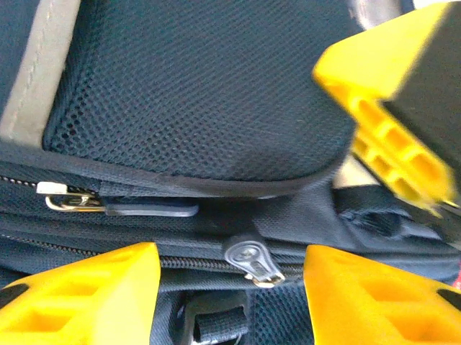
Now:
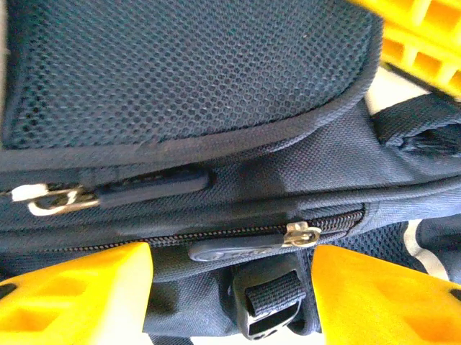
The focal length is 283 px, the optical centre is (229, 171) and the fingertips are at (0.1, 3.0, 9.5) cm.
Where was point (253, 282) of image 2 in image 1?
[204, 309]
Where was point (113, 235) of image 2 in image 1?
[98, 238]
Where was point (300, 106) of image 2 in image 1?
[284, 174]
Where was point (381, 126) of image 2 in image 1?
[339, 199]
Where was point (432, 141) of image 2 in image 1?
[374, 222]
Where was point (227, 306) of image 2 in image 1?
[173, 328]
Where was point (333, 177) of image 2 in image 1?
[296, 232]
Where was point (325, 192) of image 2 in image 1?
[288, 243]
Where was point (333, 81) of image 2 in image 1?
[311, 161]
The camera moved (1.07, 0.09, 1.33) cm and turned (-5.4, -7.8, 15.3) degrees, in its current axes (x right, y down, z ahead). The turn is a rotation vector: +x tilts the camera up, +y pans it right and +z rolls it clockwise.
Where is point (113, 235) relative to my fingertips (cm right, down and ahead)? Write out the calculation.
Match in image 1: (98, 238)
Lens distortion: small
Without the rotation = (98, 238) rotated by (5.4, 7.8, -15.3) degrees = (161, 233)
Parallax in x = 161 - 113 = 48 px
Pixels from centre = 161 - 229 = -68 px
Depth = (focal length · move right - pixels from centre · move ahead) / parallax = (283 · 1.07 - (-68) · 1.33) / 48 = (302.81 - (-90.44)) / 48 = 393.25 / 48 = 8.2 cm
Right of the camera = (x - centre x) · depth / focal length = (113 - 229) · 8.2 / 283 = -3.4 cm
Down from the camera = (y - centre y) · depth / focal length = (235 - 171) · 8.2 / 283 = 1.9 cm
Offset = (right, down, depth) - fingertips = (-3.4, 1.9, 8.2) - (0.1, 3.0, 9.5) = (-3.5, -1.1, -1.3) cm
Between the fingers? maybe
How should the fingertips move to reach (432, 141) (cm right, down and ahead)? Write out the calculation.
Match in image 1: (374, 222)
Lens distortion: small
Without the rotation = (374, 222) rotated by (5.4, 7.8, -15.3) degrees = (431, 150)
Parallax in y = 150 - 141 = 9 px, too small to triangulate
Depth ≈ 9.8 cm
Right of the camera = (x - centre x) · depth / focal length = (432 - 229) · 9.8 / 283 = 7.0 cm
Down from the camera = (y - centre y) · depth / focal length = (141 - 171) · 9.8 / 283 = -1.0 cm
Offset = (right, down, depth) - fingertips = (7.0, -1.0, 9.8) - (0.1, 3.0, 9.5) = (6.9, -4.0, 0.3) cm
Between the fingers? no
